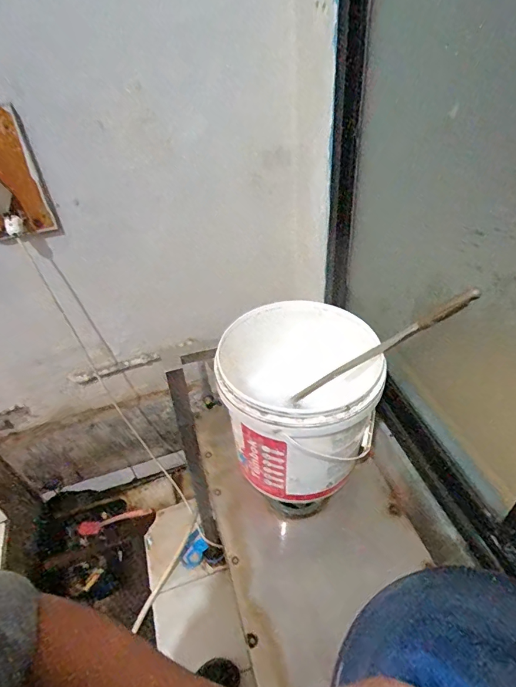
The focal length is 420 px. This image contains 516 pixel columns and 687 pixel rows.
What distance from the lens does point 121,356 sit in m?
1.341

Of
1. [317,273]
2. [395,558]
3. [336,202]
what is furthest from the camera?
[317,273]

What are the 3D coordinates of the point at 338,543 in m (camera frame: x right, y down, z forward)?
(0.161, 0.401, 0.842)

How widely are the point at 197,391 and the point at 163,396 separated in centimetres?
12.7

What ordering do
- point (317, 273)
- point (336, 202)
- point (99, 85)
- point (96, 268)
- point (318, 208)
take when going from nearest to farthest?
point (99, 85) < point (336, 202) < point (96, 268) < point (318, 208) < point (317, 273)

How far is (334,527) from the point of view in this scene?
33.51 inches

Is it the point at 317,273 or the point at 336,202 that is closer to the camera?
the point at 336,202

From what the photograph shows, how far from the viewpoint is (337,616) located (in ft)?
2.613

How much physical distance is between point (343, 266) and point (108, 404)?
897mm

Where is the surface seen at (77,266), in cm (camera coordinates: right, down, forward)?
(-50.0, -21.2, 116.3)

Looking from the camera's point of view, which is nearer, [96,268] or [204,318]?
[96,268]

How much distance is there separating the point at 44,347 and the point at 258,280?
0.718 meters

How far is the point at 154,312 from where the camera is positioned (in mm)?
1328

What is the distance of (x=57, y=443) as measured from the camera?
1434mm

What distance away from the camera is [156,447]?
62.98 inches

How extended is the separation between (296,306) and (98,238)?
24.11 inches

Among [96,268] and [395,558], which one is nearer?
[395,558]

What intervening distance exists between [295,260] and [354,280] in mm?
407

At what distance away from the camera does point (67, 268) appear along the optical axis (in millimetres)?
1154

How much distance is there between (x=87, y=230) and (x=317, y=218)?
2.319 feet

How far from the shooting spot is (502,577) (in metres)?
0.728

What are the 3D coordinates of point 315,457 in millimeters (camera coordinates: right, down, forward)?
(103, 205, 753)

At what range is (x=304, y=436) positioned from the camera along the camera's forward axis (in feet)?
2.251
